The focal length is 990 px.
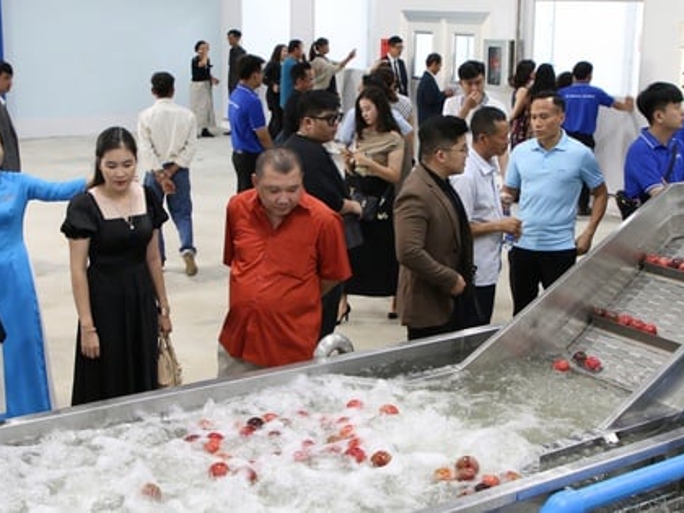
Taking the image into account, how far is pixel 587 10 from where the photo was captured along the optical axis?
1016 centimetres

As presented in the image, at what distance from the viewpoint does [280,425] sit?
9.71ft

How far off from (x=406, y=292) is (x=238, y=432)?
1.26m

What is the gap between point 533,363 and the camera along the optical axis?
3.61 meters

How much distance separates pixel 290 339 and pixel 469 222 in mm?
1126

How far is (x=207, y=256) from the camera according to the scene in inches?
305

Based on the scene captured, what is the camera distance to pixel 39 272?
7.18 meters

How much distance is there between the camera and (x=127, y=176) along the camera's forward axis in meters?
3.65

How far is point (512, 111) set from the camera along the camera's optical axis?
1001 centimetres

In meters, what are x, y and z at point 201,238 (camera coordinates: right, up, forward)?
(-1.18, 0.15, 8.30)

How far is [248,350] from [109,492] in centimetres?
115

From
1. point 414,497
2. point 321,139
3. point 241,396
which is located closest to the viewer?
point 414,497

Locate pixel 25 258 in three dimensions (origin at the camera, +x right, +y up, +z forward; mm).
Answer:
(-1296, -7, 4044)

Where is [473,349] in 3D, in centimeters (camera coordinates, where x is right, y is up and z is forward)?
(48, -34, 366)

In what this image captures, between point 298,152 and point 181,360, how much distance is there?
4.86 ft

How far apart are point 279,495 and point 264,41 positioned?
14.0m

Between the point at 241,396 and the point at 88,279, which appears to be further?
the point at 88,279

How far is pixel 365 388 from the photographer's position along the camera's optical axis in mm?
3259

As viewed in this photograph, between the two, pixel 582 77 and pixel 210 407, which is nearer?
pixel 210 407

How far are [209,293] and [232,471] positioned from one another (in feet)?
13.3

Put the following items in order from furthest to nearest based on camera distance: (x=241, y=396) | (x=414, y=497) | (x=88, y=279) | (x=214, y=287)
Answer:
(x=214, y=287) > (x=88, y=279) > (x=241, y=396) > (x=414, y=497)

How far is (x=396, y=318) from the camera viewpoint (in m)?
6.26

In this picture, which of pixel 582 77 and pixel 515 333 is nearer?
pixel 515 333
